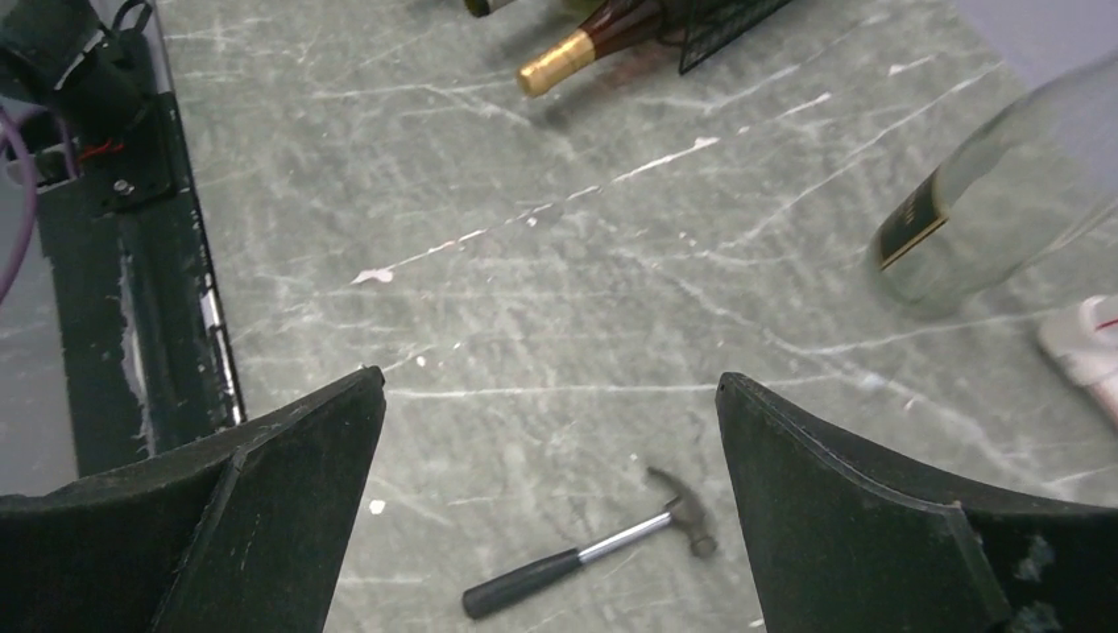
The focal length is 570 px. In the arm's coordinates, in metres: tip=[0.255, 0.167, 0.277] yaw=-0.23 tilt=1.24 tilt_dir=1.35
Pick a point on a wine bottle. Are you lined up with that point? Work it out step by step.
Wine bottle: pixel (1018, 191)
Spot straight below the gripper: (573, 478)
Gap right in the image ≈ 0.237 m
Gap up in the image ≈ 0.132 m
Image right, in the arm's axes = (cos(yaw), sin(yaw)) = (cos(-0.23), sin(-0.23)) = (0.974, -0.228)
Image up, in the arm's axes = (-sin(yaw), cos(yaw)) = (0.228, 0.974)
Move = gap right × image right + gap up × image up = 0.237 × (0.974, -0.228) + 0.132 × (0.228, 0.974) = (0.261, 0.075) m
Target = tip + move = (0.255, 0.167) + (0.261, 0.075) = (0.516, 0.242) m
Distance to move = √(0.261² + 0.075²) = 0.272 m
Lined up (within 0.02 m)? 0.272 ≥ 0.02, so no
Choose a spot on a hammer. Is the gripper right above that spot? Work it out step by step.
Hammer: pixel (510, 587)
Spot straight below the gripper: (573, 478)
Gap right in the image ≈ -0.039 m
Gap up in the image ≈ -0.069 m
Image right, in the arm's axes = (cos(yaw), sin(yaw)) = (cos(-0.23), sin(-0.23)) = (0.974, -0.228)
Image up, in the arm's axes = (-sin(yaw), cos(yaw)) = (0.228, 0.974)
Move = gap right × image right + gap up × image up = -0.039 × (0.974, -0.228) + (-0.069) × (0.228, 0.974) = (-0.054, -0.058) m
Target = tip + move = (0.255, 0.167) + (-0.054, -0.058) = (0.201, 0.109) m
Distance to move = √((-0.054)² + (-0.058)²) = 0.079 m
Lined up (within 0.02 m)? 0.079 ≥ 0.02, so no
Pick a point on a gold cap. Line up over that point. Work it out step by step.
Gold cap: pixel (568, 58)
Spot straight below the gripper: (573, 478)
Gap right in the image ≈ -0.003 m
Gap up in the image ≈ 0.324 m
Image right, in the arm's axes = (cos(yaw), sin(yaw)) = (cos(-0.23), sin(-0.23)) = (0.974, -0.228)
Image up, in the arm's axes = (-sin(yaw), cos(yaw)) = (0.228, 0.974)
Move = gap right × image right + gap up × image up = -0.003 × (0.974, -0.228) + 0.324 × (0.228, 0.974) = (0.071, 0.316) m
Target = tip + move = (0.255, 0.167) + (0.071, 0.316) = (0.326, 0.483) m
Distance to move = √(0.071² + 0.316²) = 0.324 m
Lined up before the move (within 0.02 m)? 0.324 ≥ 0.02, so no
